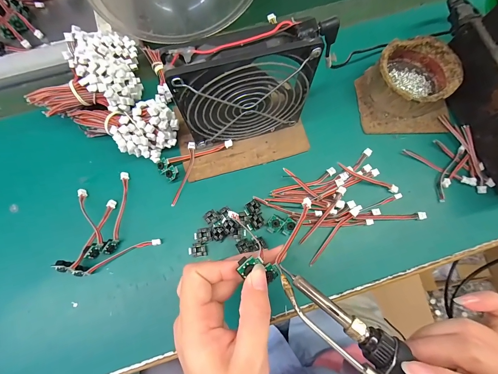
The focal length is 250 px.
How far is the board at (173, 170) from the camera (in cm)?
28.4
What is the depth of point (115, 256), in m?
0.251
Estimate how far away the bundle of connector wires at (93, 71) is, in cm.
28.6
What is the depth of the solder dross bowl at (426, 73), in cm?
29.1
